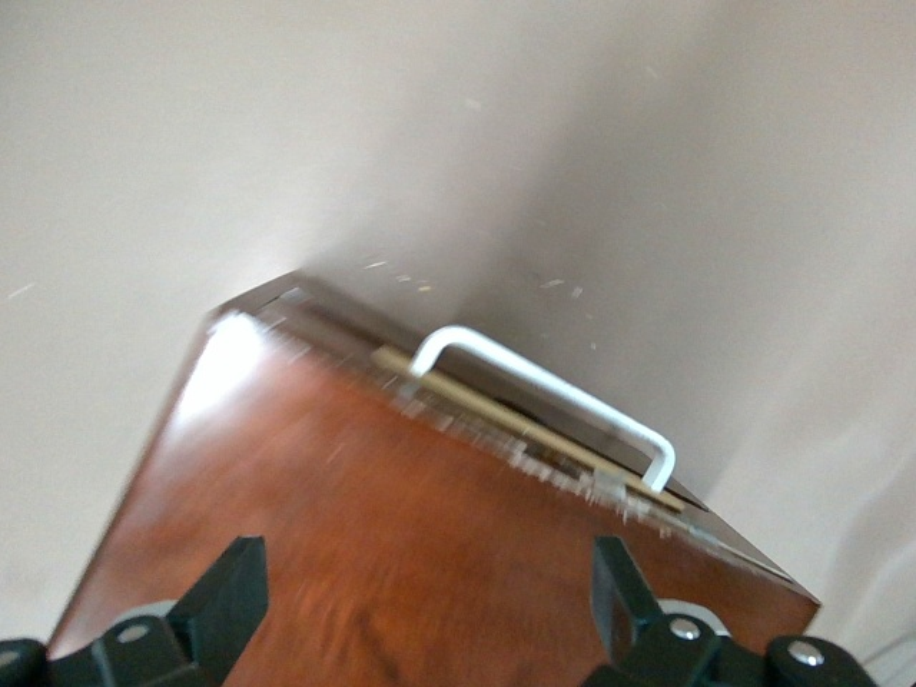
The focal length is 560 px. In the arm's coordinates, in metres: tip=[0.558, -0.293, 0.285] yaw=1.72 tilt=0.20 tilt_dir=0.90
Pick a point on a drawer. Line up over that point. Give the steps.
Drawer: pixel (573, 451)
Spot straight below the gripper: (413, 450)
Error right in the picture ~ 0.089 m
Error up in the picture ~ -0.028 m
Picture right, in the arm's axes = (cos(yaw), sin(yaw)) = (cos(1.72), sin(1.72)) = (-0.149, 0.989)
Picture up, in the arm's axes = (-sin(yaw), cos(yaw)) = (-0.989, -0.149)
Move = error right * picture right + error up * picture up = 0.089 * (-0.149, 0.989) + (-0.028) * (-0.989, -0.149) = (0.014, 0.092) m
New position = tip + move = (0.558, -0.293) + (0.014, 0.092) = (0.572, -0.201) m
Length of the move = sqrt(0.014**2 + 0.092**2) = 0.093 m
Lined up before the move (within 0.02 m)? 0.093 >= 0.02, so no
